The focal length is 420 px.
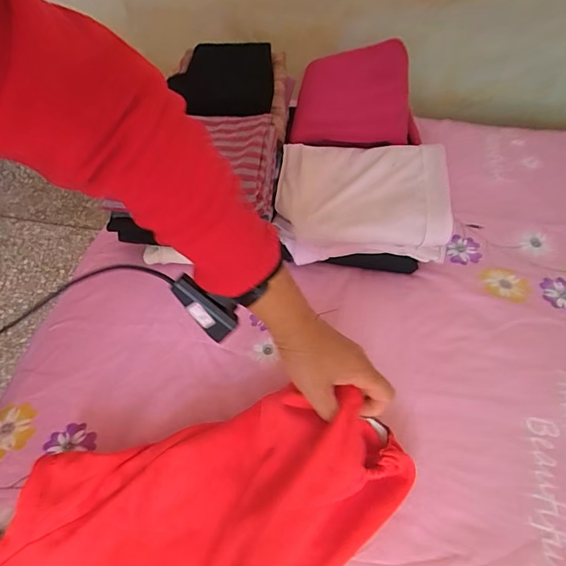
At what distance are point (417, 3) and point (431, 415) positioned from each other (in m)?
0.91

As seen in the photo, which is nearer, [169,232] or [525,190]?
[169,232]

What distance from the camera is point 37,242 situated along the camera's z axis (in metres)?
1.31

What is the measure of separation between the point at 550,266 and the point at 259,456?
0.52m

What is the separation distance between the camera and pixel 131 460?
17.61 inches

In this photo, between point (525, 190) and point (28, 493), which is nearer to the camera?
point (28, 493)

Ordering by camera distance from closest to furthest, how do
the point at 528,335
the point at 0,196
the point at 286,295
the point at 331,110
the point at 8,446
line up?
the point at 286,295, the point at 8,446, the point at 528,335, the point at 331,110, the point at 0,196

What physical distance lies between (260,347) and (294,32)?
2.864 ft

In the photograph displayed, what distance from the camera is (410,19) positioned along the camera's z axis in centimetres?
97.4

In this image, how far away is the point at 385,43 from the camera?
2.313 feet

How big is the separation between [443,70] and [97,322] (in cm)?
100.5

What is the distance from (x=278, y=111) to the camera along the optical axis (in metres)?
0.70

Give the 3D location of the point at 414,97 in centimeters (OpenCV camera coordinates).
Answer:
(35.0, -49.3, 111.6)

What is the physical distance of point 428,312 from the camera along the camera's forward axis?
23.34 inches

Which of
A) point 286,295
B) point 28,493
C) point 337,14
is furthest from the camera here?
point 337,14

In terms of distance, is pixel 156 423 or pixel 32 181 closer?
pixel 156 423

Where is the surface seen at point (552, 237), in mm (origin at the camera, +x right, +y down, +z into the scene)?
(431, -73, 672)

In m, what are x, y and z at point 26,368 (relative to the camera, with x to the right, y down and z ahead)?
(-0.337, 0.112, 0.552)

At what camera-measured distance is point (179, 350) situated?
0.56 meters

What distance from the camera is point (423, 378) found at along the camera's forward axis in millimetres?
535

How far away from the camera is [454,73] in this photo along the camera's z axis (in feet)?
3.46

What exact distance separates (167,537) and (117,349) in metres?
0.24
